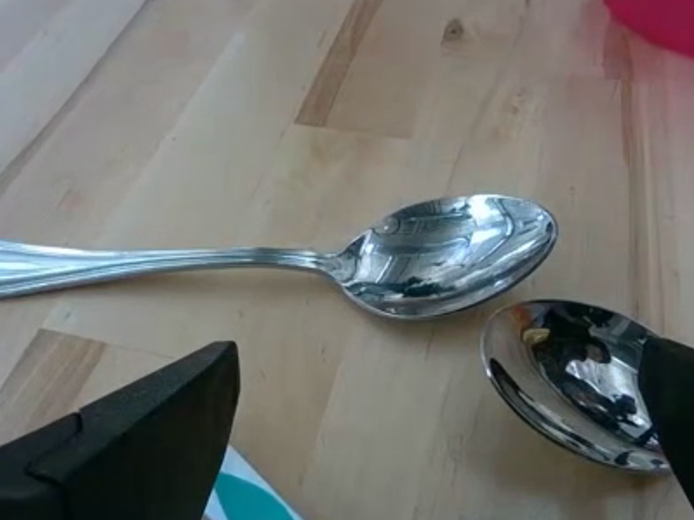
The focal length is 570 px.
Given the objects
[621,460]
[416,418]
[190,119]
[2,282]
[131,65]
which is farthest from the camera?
[131,65]

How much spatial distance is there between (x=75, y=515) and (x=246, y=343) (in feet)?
0.319

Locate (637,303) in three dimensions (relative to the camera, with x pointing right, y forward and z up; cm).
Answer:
(8.3, 15.4, -1.2)

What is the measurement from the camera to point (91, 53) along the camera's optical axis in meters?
0.249

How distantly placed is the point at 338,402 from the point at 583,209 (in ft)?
0.323

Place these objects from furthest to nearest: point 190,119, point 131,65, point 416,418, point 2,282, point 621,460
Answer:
point 131,65 > point 190,119 > point 2,282 > point 416,418 > point 621,460

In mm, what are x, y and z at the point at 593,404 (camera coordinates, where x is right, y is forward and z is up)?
(56, 124, -33)

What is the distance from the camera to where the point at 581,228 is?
0.560 ft

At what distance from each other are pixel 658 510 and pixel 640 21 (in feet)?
0.605

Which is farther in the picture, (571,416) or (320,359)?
(320,359)

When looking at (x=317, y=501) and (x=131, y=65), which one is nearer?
(x=317, y=501)

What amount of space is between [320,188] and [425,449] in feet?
0.305

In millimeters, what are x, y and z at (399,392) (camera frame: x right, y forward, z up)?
(14, 147, -35)

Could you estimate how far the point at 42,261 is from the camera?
0.181 metres

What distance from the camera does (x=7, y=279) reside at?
0.179m

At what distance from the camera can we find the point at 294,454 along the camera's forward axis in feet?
0.462

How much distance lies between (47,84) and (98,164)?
0.192ft

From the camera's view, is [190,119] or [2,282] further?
[190,119]

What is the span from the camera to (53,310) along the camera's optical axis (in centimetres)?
17.4

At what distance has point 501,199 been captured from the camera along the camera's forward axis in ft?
0.499

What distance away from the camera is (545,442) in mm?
135

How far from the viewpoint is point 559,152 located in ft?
0.623

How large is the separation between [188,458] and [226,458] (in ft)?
0.155
